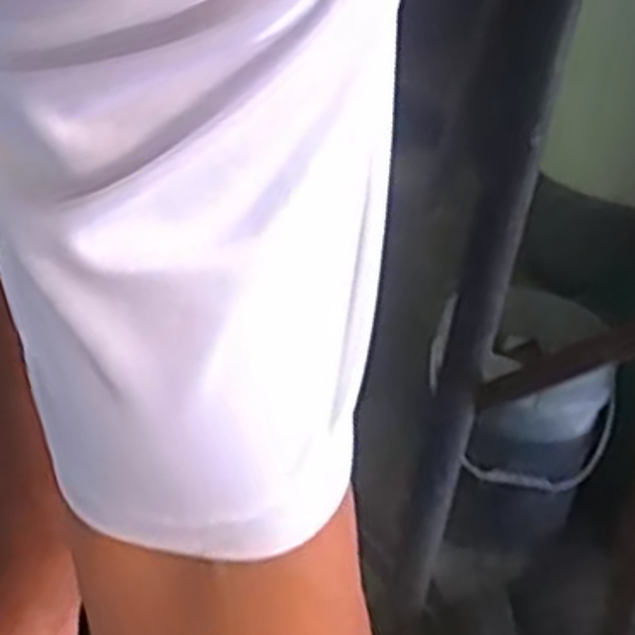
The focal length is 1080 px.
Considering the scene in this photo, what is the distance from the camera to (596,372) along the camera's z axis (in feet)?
5.905

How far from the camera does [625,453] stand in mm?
1909

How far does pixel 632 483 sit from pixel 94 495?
1.741m

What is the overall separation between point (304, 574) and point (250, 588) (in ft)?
0.050

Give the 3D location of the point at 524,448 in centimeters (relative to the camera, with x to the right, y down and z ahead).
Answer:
(34.2, 21.2, 182.9)

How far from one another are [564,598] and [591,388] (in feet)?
1.327

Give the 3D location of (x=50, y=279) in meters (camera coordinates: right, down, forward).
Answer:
(-0.057, -0.008, 0.228)

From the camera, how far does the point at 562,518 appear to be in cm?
199.0

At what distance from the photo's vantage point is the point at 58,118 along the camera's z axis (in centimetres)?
20.7

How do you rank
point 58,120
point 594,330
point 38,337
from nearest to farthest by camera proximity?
1. point 58,120
2. point 38,337
3. point 594,330

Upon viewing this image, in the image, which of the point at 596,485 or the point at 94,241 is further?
the point at 596,485

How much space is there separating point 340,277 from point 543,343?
5.632 feet

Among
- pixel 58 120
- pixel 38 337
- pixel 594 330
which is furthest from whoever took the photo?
pixel 594 330

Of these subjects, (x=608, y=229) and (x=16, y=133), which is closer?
(x=16, y=133)

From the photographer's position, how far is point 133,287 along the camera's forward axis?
0.750 ft

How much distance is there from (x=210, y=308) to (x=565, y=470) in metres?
1.652

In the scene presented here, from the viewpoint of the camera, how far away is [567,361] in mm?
1878

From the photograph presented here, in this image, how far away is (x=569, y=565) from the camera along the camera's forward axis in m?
1.973

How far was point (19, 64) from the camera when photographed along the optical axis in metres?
0.199

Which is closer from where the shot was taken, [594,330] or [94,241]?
[94,241]

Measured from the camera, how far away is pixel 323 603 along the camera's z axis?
30.5cm

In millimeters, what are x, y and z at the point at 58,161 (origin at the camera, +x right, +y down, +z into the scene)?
(-52, -32, 215)
